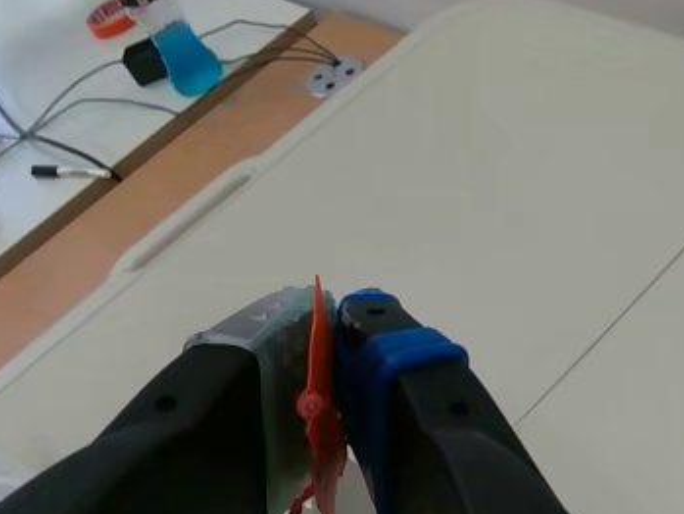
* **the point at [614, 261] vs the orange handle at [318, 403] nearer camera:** the orange handle at [318, 403]
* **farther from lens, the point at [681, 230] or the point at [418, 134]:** the point at [418, 134]
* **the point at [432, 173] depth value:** 17.9 inches
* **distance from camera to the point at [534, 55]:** 19.3 inches
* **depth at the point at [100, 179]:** 38.7 inches
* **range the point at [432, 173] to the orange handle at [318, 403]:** 13.8 inches
